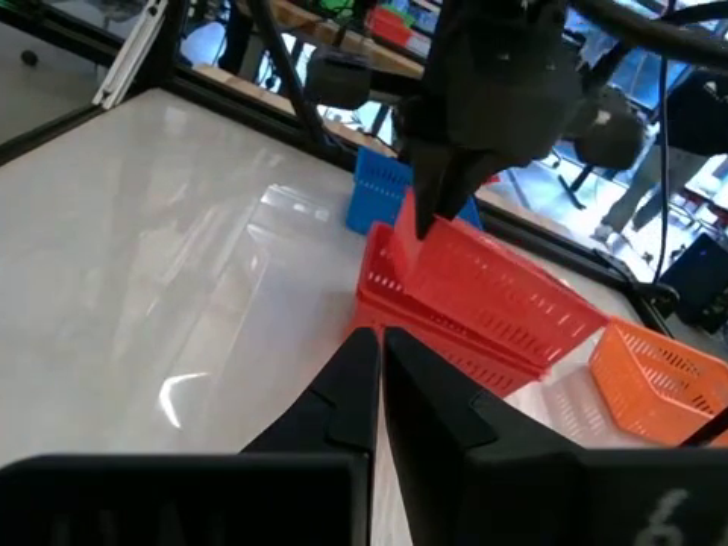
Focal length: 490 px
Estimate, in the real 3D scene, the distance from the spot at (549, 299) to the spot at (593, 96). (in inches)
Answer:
About 5.3 inches.
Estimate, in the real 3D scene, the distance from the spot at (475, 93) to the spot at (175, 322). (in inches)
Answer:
About 9.6 inches.
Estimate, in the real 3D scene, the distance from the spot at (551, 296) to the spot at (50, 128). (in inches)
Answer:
About 18.3 inches.
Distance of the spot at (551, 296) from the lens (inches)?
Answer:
About 13.0 inches.
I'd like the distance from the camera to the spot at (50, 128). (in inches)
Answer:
About 17.9 inches.
